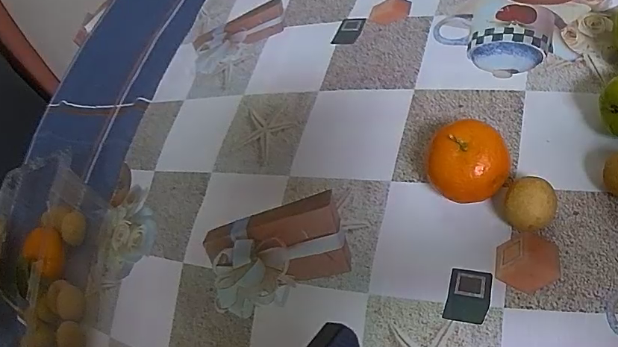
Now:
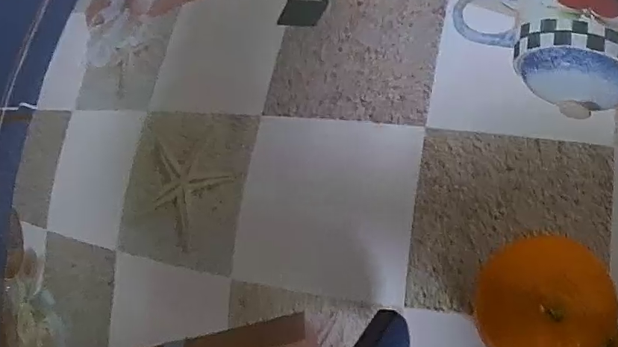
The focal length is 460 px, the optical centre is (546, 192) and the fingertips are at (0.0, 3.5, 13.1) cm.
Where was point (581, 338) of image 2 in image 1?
[480, 166]
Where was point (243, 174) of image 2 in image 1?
[304, 122]
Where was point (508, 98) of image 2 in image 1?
[463, 71]
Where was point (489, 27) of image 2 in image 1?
[454, 36]
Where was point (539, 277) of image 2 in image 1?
[457, 131]
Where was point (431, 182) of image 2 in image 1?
[415, 116]
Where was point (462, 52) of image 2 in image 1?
[438, 50]
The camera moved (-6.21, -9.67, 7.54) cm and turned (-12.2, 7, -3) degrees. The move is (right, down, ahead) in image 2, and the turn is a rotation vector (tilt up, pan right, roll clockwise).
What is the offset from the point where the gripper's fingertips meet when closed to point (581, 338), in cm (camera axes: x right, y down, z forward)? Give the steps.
Same point in image 1: (480, 166)
Lens distortion: small
Without the rotation = (480, 166) rotated by (12.2, -7, 3) degrees = (422, 58)
Shift in y = 58 − 338 = -280 px
Pixels from centre = 58 − 192 = -134 px
Depth = (focal length × move down − pixels from centre × move ahead) / shift = (460 × (-9.67) − (-134) × 7.54) / (-280) = (-4448.2 − (-1010.36)) / (-280) = -3437.84 / (-280) = 12.3 cm
Right of the camera ≈ 1.0 cm
Down from the camera ≈ 4.1 cm
From the fingertips = (right, down, depth) − fingertips = (1.0, 4.1, 12.3) − (0.0, 3.5, 13.1) = (1.0, 0.6, -0.8) cm
If I closed now, would that point be between the fingertips? yes
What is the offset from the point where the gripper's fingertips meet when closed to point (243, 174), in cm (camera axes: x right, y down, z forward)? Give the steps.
Same point in image 1: (304, 122)
Lens distortion: too large to triangulate
Estimated depth ≈ 14.3 cm
Right of the camera ≈ -11.2 cm
Down from the camera ≈ -0.7 cm
From the fingertips = (right, down, depth) − fingertips = (-11.2, -0.7, 14.3) − (0.0, 3.5, 13.1) = (-11.2, -4.2, 1.2) cm
If I closed now, would that point be between the fingertips? no
